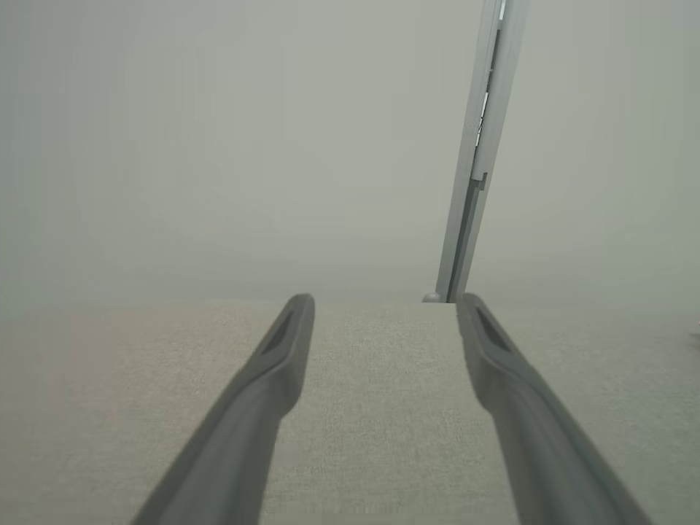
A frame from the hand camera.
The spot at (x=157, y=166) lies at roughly 640 millimetres from the camera.
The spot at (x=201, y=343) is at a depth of 352 millimetres.
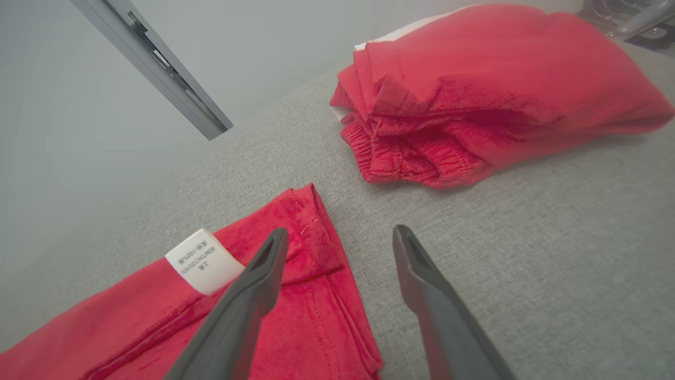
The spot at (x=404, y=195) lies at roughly 159 millimetres from the camera.
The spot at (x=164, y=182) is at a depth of 307 millimetres.
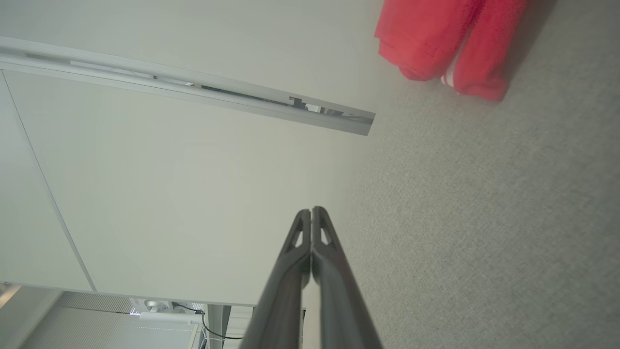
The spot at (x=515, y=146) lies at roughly 149 millimetres from the camera.
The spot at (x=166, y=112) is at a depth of 653 millimetres.
